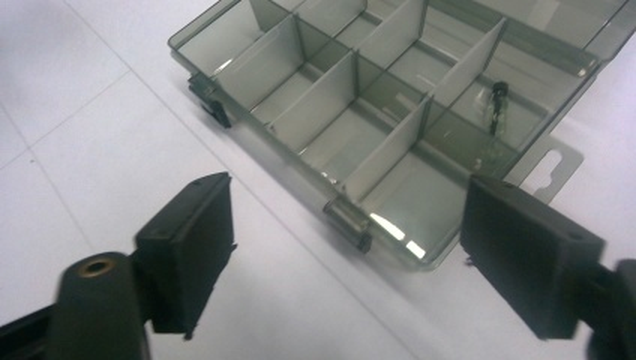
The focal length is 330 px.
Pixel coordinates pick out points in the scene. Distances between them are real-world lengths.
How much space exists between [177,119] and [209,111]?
0.129 feet

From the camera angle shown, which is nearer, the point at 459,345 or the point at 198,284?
the point at 198,284

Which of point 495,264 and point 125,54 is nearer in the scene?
point 495,264

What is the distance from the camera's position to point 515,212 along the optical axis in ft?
0.249

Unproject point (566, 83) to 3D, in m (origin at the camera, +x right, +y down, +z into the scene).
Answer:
(0.148, -0.057, 0.193)

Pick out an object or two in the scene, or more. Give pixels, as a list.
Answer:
- clear box [390,225]

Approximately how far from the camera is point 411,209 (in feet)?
0.580

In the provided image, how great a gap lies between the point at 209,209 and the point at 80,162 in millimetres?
200

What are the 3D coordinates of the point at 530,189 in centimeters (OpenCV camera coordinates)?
(9.1, 0.4, 13.9)

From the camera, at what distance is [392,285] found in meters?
0.164

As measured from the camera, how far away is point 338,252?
6.88 inches

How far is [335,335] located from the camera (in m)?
0.160

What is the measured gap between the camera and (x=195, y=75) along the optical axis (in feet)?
0.617

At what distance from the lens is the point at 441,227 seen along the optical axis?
0.171m

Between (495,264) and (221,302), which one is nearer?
(495,264)

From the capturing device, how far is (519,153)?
13.7cm

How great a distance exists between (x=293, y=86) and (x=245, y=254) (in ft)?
0.376

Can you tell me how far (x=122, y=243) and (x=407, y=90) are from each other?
186 millimetres
